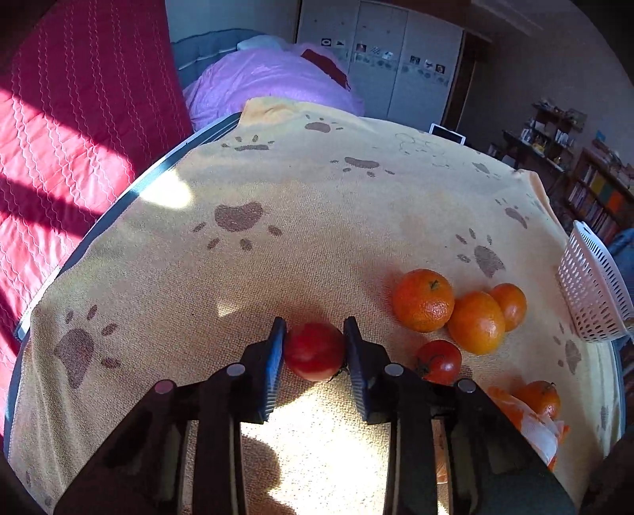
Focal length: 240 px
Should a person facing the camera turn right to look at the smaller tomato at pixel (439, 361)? no
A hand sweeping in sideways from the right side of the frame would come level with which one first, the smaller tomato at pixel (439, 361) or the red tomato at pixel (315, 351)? the smaller tomato
